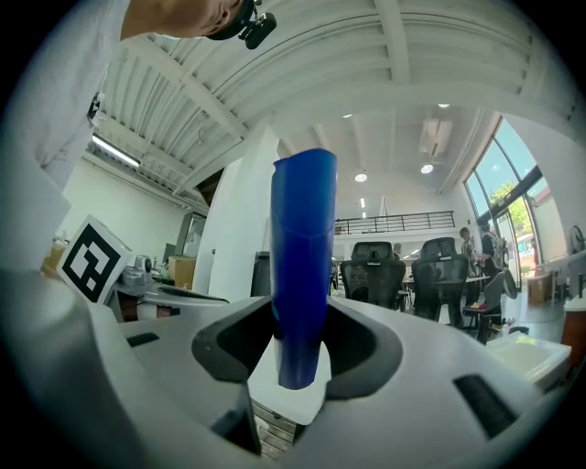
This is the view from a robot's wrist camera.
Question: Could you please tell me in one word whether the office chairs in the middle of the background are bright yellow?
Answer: Black

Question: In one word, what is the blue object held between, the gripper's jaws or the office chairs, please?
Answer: Jaws

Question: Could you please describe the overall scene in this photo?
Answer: A gripper holds a blue object upright in a bright, open workspace with a white beamed ceiling. Office chairs and people can be seen in the background, with tall windows on the right. On the left there is a white panel with a black square marker, and part of a person's arm reaches in at the top.

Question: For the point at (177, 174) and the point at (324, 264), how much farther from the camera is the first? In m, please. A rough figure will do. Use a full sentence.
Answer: Taking the point at (324, 264) as the reference, the point at (177, 174) is farther away by 2.4 m.

